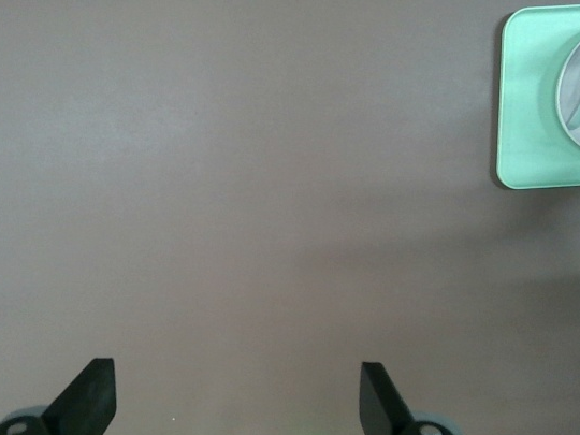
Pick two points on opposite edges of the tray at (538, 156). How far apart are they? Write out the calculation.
Real size: about 26.6 cm
Edges: (551, 6), (551, 186)
Apparent size = 186 - 6 = 180 px
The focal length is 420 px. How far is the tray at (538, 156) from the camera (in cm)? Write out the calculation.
Depth = focal length * real size / apparent size = 420 * 26.6 / 180 = 62.1 cm
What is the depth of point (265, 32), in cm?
61.2
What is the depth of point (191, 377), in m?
0.703
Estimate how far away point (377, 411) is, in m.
0.125
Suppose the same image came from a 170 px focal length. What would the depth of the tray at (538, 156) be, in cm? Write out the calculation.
Depth = focal length * real size / apparent size = 170 * 26.6 / 180 = 25.1 cm
